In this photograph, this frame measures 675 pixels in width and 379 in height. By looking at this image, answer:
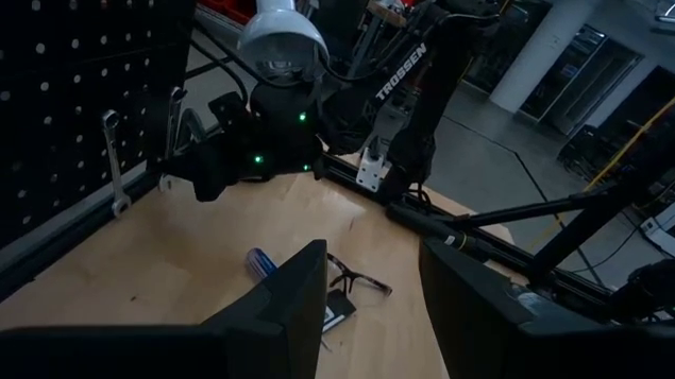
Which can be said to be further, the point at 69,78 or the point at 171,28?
the point at 171,28

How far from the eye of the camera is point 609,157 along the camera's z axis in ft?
16.500

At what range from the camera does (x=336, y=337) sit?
43.4cm

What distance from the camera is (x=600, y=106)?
18.004ft

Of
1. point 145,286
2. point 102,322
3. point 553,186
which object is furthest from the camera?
point 553,186

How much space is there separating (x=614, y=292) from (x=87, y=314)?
3.325 ft

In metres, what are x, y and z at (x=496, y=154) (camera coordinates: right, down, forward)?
(2.044, -0.448, 4.376)

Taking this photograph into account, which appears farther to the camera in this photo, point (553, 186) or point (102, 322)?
point (553, 186)

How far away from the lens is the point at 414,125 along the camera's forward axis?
64.8 cm

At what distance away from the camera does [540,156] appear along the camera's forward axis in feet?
16.834

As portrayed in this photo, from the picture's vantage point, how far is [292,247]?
52.9 cm

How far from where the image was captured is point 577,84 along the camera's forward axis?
5676mm

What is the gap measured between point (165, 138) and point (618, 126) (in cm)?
688.3

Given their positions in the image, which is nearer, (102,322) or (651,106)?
(102,322)

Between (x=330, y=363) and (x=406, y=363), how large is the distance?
11.1 cm

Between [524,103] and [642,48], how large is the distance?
169.0 cm

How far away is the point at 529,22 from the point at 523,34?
180mm

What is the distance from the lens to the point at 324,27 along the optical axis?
3386 millimetres

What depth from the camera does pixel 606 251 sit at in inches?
131.89

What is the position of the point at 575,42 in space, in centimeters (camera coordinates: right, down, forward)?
(384.7, -236.8, 548.2)

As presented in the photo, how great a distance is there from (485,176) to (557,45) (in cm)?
336.1

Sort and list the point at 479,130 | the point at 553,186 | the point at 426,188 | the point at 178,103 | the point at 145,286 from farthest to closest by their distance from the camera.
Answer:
the point at 479,130, the point at 553,186, the point at 426,188, the point at 178,103, the point at 145,286

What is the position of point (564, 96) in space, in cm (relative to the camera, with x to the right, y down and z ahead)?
(390.0, -160.2, 581.8)
